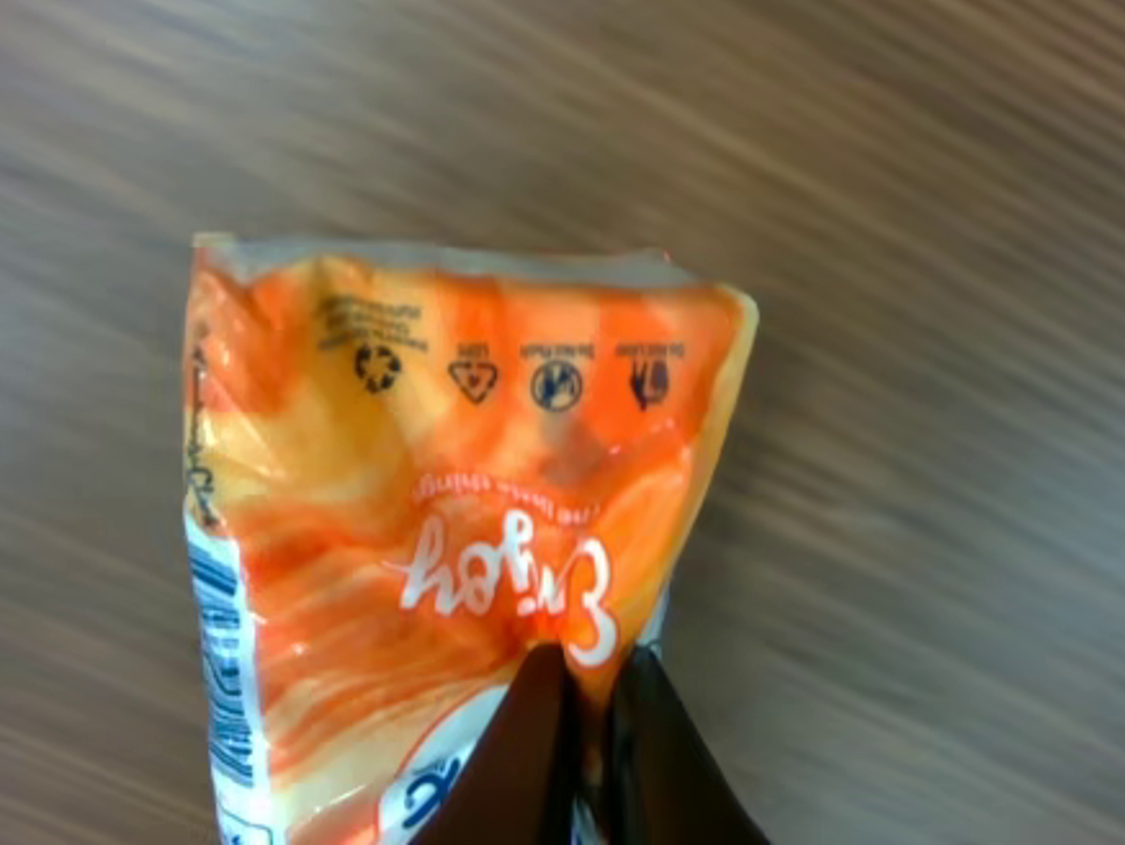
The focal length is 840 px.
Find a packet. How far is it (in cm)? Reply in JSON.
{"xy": [459, 405], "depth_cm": 8.1}
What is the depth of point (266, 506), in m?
0.08
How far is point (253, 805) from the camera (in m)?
0.09
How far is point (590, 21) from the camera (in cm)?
8.8
